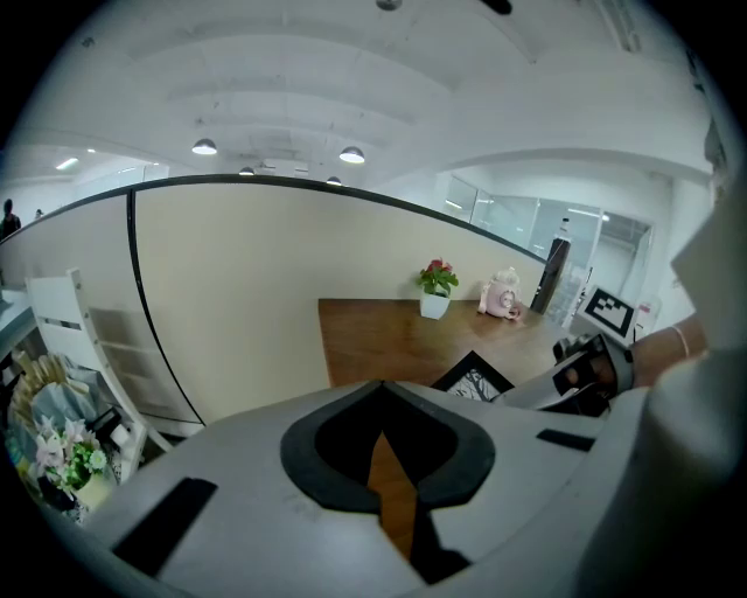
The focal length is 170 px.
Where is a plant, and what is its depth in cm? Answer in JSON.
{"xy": [437, 277], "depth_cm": 41.2}
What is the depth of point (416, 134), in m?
2.79
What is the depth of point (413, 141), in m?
2.88
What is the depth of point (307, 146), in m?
3.79
